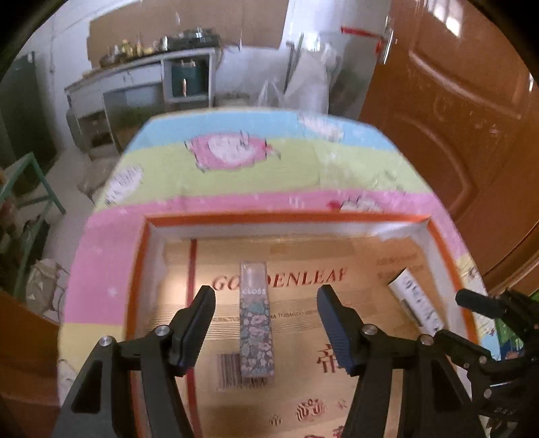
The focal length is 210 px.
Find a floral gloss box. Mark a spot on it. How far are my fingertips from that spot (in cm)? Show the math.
Where the fingertips would meet: pixel (267, 289), depth ≈ 13.1 cm
Floral gloss box: pixel (256, 319), depth ≈ 12.0 cm
Ahead = object depth - fingertip depth = 12.0 - 13.1 = -1.1 cm
Right of the fingertips ≈ -0.6 cm
Down from the fingertips ≈ 1.7 cm
Distance = sqrt(ahead^2 + right^2 + down^2) = sqrt((-1.1)^2 + (-0.6)^2 + 1.7^2) = 2.1 cm
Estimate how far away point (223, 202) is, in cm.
20.8
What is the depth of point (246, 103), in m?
1.321
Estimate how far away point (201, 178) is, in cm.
22.8
